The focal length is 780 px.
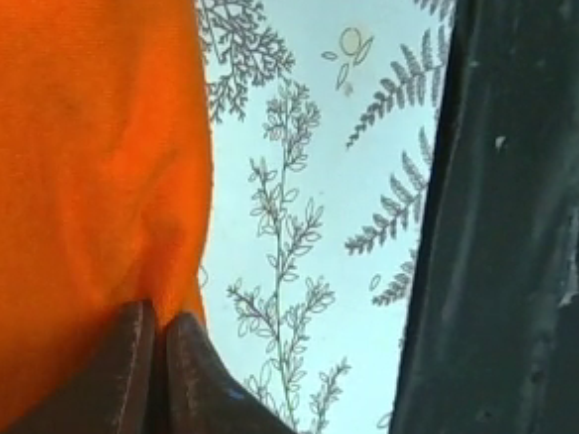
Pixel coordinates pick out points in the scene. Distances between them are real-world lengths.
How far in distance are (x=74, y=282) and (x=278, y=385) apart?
0.100 meters

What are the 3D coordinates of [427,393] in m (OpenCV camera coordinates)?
(0.042, 0.055, 0.250)

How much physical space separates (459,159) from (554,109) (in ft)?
0.158

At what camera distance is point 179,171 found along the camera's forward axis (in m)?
0.131

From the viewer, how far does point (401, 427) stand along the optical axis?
0.244 m

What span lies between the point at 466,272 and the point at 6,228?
17.2 cm

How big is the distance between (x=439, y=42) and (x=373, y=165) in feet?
0.142

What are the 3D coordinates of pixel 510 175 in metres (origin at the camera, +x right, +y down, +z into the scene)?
(0.070, -0.013, 0.266)

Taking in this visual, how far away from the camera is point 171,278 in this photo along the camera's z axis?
134 mm

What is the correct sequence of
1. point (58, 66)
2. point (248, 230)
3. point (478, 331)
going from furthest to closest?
point (478, 331), point (248, 230), point (58, 66)

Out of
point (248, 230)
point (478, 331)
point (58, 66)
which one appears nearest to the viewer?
point (58, 66)

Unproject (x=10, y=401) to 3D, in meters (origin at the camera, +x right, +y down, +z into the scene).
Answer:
(-0.044, 0.029, 0.118)

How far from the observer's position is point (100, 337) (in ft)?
0.419

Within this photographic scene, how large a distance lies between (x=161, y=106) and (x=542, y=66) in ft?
0.586

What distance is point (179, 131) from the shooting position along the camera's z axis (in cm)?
13.0

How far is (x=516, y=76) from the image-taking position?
264 millimetres

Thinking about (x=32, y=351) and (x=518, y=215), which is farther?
(x=518, y=215)

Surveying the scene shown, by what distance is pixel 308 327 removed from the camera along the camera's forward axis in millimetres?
216

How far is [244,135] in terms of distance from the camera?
0.198m

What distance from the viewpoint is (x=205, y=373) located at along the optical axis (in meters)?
0.106

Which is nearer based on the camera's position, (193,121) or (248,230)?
(193,121)

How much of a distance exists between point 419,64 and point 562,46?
0.069 meters
